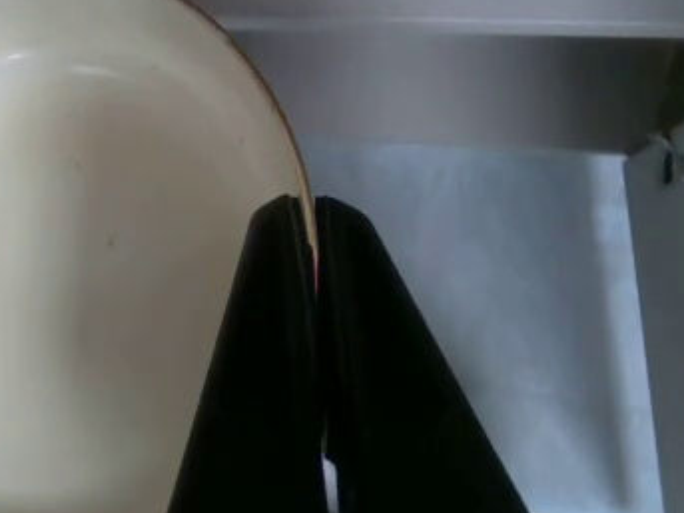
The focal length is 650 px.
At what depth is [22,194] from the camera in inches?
6.66

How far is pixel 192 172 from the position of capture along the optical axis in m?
0.162

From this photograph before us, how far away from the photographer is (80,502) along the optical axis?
0.526ft

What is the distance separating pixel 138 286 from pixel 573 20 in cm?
27.8

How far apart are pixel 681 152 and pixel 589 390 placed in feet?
1.001

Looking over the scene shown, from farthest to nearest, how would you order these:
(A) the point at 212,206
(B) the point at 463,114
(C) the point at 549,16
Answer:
1. (B) the point at 463,114
2. (C) the point at 549,16
3. (A) the point at 212,206

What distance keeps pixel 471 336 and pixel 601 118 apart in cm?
25.8

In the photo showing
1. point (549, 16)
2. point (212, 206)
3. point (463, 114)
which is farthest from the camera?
point (463, 114)

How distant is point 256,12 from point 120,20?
240mm

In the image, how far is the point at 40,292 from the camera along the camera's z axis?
16.9 centimetres

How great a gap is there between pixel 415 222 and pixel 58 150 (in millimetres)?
577

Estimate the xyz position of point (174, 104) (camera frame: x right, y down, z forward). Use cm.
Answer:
(-4.3, -3.9, 16.2)

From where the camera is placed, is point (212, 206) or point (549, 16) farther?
point (549, 16)

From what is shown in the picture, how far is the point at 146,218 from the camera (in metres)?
0.165

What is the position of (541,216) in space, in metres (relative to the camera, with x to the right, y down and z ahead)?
(0.201, -0.041, 0.695)

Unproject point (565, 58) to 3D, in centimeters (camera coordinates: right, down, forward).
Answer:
(19.3, -17.3, 59.2)

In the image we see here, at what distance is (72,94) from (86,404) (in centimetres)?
8.2

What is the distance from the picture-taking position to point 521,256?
70.6cm

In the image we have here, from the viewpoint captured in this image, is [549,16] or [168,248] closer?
[168,248]

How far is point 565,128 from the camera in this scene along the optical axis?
59.6cm

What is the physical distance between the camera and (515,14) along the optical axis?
0.350 meters

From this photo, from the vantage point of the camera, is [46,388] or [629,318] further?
[629,318]

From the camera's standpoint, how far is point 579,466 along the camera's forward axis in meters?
0.714
